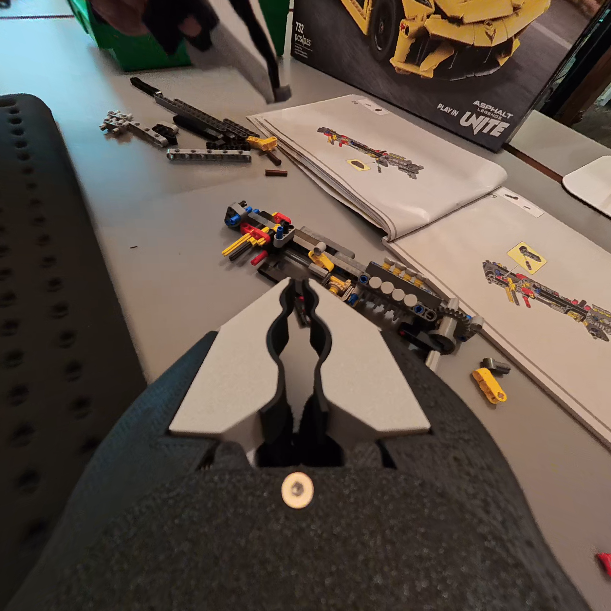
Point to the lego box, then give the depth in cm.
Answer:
(430, 62), 35.1 cm

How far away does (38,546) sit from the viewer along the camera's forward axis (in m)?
0.103

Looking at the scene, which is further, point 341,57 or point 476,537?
point 341,57

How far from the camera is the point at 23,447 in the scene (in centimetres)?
11.9

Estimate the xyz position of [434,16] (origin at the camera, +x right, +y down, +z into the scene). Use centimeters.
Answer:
(15.7, -34.8, 32.5)

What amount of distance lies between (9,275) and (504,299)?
358 millimetres

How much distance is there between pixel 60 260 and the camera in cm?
17.5

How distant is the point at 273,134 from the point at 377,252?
0.207m

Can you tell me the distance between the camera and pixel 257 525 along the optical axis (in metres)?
0.045

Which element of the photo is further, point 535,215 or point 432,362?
point 535,215

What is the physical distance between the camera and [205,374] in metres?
0.078

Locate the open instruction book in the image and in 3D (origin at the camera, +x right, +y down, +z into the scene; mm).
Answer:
(390,164), at (98, -161, 306)

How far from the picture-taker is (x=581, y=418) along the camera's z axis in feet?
0.573

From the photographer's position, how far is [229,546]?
0.139 ft

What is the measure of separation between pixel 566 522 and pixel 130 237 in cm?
34.5

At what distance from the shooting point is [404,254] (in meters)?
0.237

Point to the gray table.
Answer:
(158, 212)

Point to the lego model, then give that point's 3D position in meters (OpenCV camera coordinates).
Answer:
[345,276], at (0.034, -0.023, 0.219)

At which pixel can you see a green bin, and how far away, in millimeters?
(134, 52), 361 millimeters

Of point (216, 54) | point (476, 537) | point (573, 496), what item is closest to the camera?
point (476, 537)

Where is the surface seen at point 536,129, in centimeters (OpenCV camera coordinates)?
(36.1, -27.3, 41.9)

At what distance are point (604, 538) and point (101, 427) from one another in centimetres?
27.0
